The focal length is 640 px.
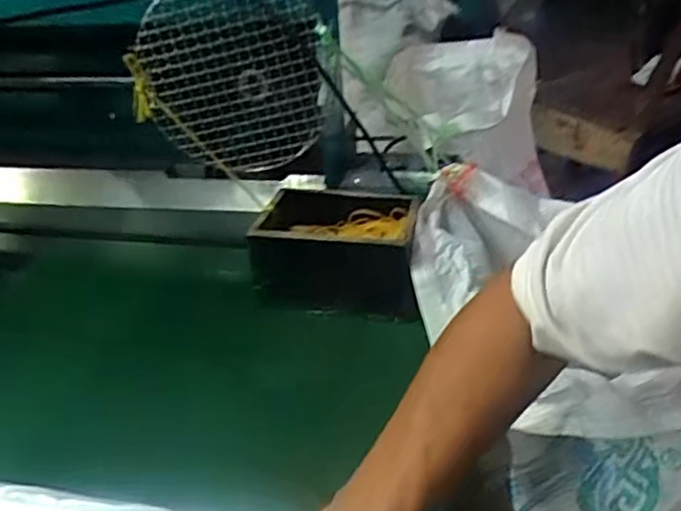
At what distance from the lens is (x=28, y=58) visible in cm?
72.4

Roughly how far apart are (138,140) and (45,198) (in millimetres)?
170

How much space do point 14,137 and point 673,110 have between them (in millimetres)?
1532

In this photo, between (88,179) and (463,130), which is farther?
(88,179)

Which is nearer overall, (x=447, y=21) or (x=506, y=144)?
(x=506, y=144)

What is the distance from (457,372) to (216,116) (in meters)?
0.413

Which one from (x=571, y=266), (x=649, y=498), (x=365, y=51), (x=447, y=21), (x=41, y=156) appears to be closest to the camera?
(x=571, y=266)

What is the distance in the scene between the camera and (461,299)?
2.094ft

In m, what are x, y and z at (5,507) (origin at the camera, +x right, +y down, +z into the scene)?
(-0.251, 0.190, 0.481)

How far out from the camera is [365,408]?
0.770 m

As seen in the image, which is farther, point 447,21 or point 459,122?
point 447,21

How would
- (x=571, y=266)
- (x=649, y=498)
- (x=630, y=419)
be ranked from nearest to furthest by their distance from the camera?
(x=571, y=266) < (x=630, y=419) < (x=649, y=498)

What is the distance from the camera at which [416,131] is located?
30.35 inches

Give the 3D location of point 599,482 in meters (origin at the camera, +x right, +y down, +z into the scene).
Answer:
(0.263, 0.231, 0.651)

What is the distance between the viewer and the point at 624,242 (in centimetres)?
33.4

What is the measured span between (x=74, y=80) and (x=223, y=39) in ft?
0.587

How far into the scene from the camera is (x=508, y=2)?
216.2cm

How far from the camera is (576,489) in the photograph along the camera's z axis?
67.2cm

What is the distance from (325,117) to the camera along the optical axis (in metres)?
0.680

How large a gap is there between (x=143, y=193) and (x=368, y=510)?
621mm

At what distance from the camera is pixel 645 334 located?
0.313 m

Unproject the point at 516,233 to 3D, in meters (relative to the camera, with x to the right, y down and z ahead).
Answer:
(0.186, -0.023, 0.678)

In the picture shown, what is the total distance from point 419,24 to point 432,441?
51.46 inches
